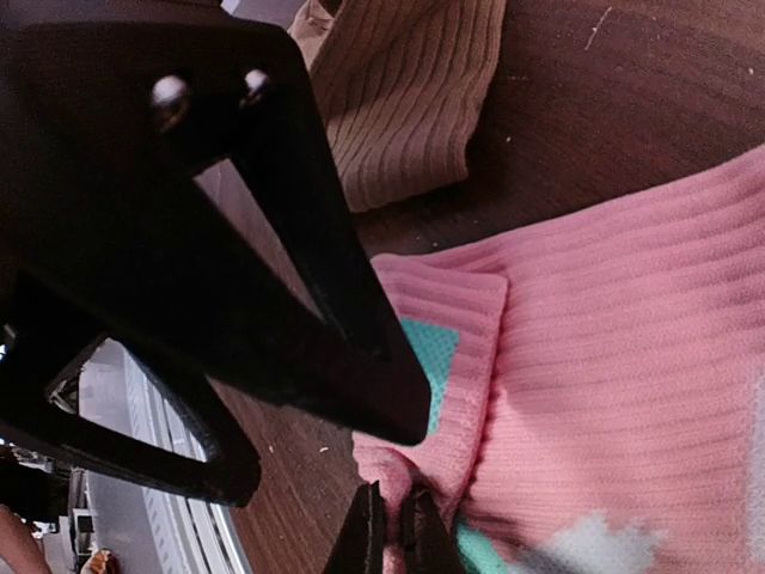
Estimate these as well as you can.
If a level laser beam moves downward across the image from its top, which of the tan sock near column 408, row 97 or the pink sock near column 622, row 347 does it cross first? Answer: The tan sock.
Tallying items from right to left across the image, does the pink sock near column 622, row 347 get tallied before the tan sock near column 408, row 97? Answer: Yes.
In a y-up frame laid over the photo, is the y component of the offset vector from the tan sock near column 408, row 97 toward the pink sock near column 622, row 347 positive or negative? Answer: Negative.
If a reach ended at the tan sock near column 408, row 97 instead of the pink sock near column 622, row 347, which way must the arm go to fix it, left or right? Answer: Right.
